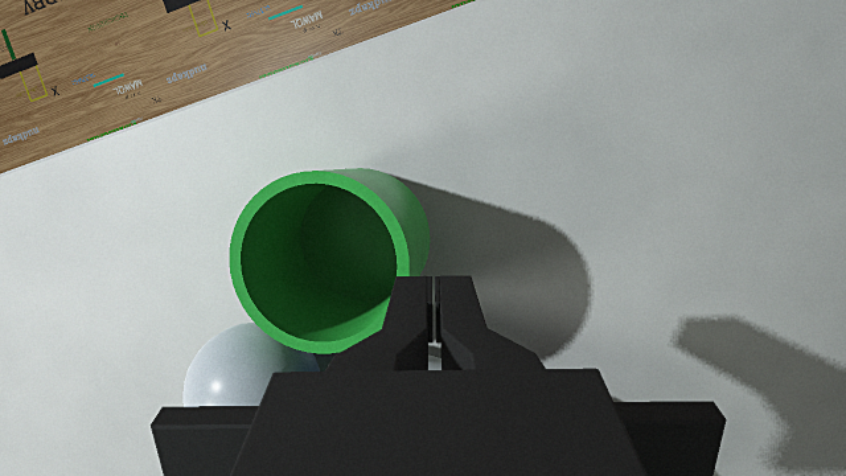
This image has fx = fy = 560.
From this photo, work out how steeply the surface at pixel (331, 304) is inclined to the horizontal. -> 90°
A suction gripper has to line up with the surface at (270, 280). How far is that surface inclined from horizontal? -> 90°
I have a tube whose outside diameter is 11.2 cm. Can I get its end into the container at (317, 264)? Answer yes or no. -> No
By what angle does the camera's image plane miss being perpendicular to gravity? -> 10°
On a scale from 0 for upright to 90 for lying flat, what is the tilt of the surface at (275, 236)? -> 0°
